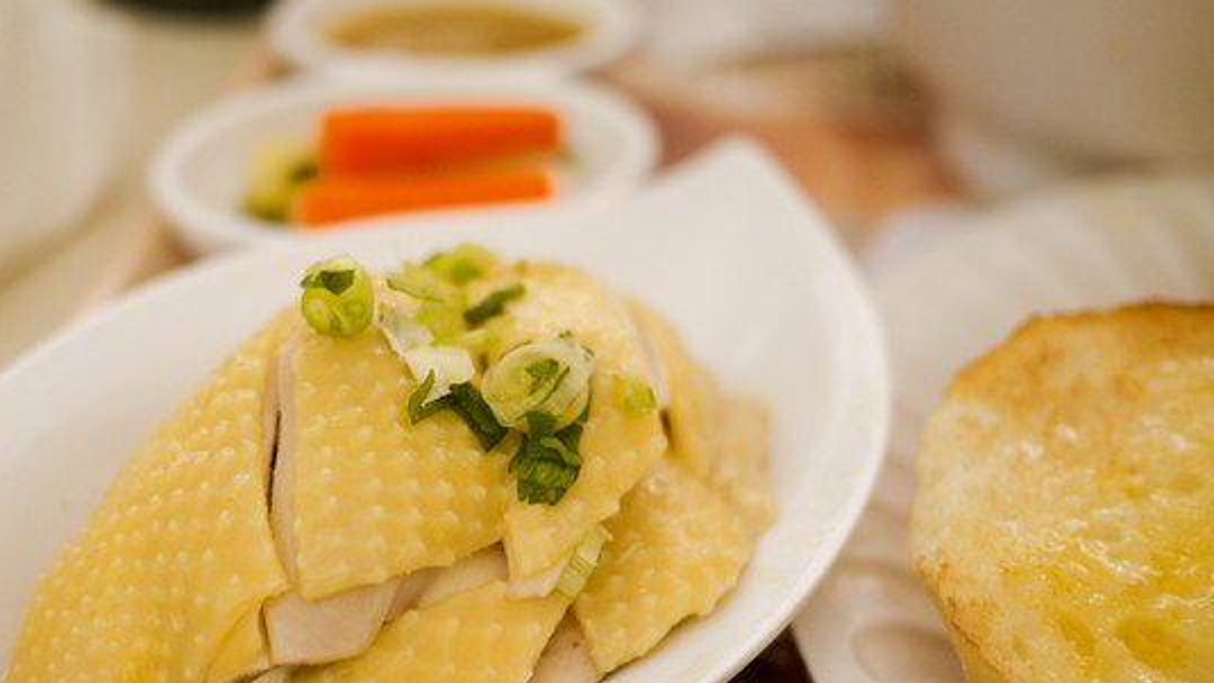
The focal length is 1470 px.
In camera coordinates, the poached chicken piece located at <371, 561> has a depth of 0.213m.
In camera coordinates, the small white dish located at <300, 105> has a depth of 0.398m.
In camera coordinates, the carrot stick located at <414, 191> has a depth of 0.365m.
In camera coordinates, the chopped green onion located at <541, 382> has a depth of 0.221m.
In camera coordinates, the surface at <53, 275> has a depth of 0.329m.
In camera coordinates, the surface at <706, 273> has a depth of 0.306m.
